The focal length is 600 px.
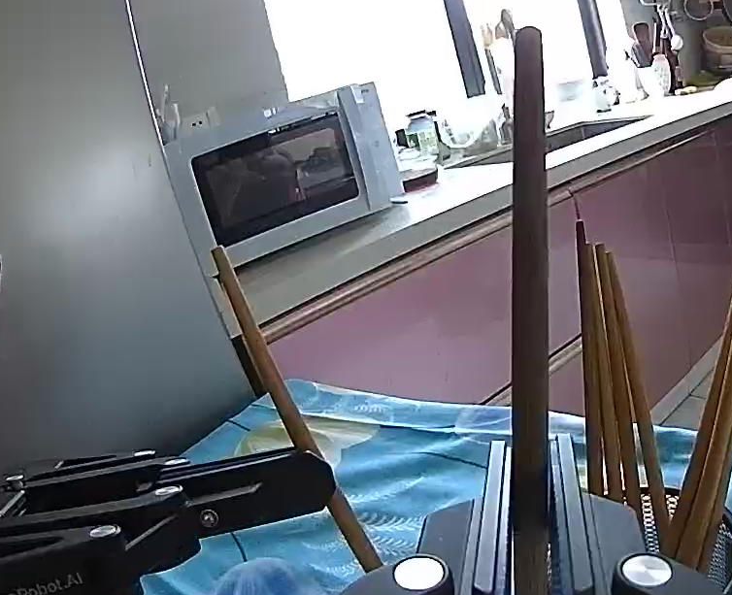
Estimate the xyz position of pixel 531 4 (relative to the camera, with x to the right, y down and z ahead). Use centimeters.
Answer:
(58.3, -114.8, 205.3)

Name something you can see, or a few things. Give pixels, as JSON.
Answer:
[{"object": "dark chopstick", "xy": [526, 321]}]

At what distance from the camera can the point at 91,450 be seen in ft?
2.10

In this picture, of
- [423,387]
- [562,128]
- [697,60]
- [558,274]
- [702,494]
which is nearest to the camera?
[702,494]

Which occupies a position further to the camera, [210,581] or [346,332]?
[346,332]

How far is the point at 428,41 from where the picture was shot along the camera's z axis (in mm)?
1809

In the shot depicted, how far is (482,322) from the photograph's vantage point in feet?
3.55

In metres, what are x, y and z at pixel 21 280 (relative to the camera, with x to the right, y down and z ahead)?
(-0.398, -0.021, 0.597)

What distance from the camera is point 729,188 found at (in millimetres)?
1580

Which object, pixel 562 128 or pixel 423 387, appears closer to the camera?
pixel 423 387

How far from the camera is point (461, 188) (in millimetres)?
1182

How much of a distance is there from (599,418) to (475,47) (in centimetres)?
189.5

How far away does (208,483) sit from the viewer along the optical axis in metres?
0.17

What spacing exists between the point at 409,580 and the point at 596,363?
0.19 metres

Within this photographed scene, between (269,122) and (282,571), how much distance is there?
81.0 cm

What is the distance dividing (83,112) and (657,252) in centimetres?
131.8

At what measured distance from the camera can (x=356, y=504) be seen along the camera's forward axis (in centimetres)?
46.1

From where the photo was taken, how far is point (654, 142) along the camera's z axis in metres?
1.32
